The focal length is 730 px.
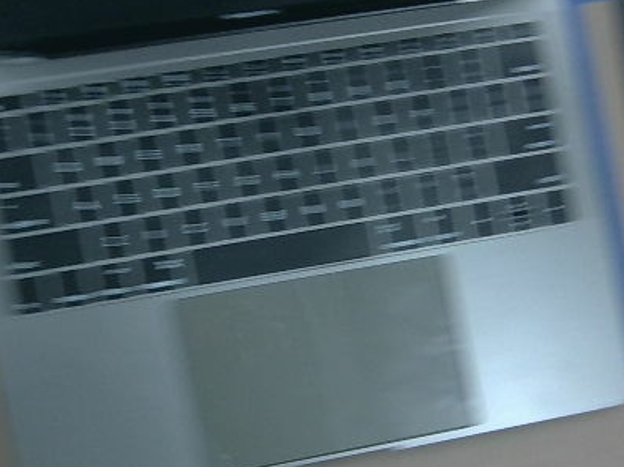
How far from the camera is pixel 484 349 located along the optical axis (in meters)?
0.36

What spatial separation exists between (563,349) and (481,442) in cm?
6.1

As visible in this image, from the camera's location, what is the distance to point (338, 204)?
34.7 centimetres

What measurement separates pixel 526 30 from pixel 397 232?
4.59 inches

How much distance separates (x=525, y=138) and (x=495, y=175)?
0.078ft

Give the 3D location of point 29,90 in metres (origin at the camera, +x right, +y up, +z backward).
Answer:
(-0.128, 0.065, -0.324)

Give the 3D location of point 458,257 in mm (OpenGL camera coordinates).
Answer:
(70, -12, -357)

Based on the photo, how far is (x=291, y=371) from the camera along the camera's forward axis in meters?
0.35

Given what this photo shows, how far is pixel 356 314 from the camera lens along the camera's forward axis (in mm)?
349

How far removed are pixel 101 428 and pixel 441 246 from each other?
0.18 m

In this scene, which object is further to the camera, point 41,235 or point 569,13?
point 569,13

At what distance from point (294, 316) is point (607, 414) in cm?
16.5

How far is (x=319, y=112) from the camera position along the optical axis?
1.132 feet

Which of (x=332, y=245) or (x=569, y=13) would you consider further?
(x=569, y=13)

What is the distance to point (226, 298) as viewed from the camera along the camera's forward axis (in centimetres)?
33.9

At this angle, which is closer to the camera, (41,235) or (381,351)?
(41,235)

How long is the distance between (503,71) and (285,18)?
0.354 ft

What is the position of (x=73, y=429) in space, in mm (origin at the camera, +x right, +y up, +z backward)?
(-110, -91, -330)

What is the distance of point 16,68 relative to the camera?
32.3 cm

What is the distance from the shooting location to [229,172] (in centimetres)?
33.8

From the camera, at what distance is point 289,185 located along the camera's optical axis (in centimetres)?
34.3
